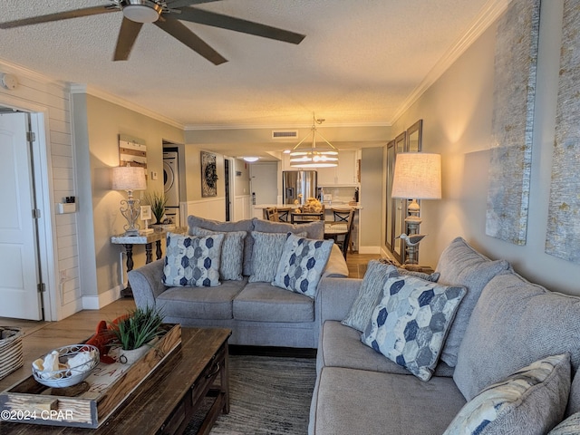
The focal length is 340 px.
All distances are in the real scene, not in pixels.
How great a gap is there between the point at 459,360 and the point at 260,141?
187 inches

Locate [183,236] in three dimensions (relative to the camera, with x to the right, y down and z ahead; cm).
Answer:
(-92, 17, 294)

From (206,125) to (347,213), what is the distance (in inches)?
122

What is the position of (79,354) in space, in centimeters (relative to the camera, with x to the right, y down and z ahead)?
(-82, 53, 131)

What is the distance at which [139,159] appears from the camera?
4391 mm

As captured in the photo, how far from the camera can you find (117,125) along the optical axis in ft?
13.1

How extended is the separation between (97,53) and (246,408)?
278 cm

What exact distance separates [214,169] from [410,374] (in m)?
6.36

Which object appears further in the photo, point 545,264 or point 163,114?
point 163,114

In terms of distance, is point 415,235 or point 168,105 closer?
point 415,235

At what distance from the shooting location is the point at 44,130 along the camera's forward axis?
3.21 metres

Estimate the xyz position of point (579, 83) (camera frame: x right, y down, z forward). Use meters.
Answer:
(1.06, -0.49, 1.24)

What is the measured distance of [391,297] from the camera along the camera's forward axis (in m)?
1.66

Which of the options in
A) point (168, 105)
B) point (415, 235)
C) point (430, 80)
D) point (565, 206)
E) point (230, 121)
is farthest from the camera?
point (230, 121)

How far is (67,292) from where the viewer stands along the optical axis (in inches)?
138

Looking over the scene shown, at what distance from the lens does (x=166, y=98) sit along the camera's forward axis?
398cm

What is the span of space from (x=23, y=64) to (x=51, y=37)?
0.83 m

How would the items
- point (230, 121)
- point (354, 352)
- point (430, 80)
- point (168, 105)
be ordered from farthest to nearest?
point (230, 121), point (168, 105), point (430, 80), point (354, 352)

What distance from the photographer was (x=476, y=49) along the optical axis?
2260mm

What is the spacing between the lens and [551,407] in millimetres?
772

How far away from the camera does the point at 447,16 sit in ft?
6.92

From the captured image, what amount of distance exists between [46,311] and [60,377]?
266 centimetres

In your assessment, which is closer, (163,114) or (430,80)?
(430,80)
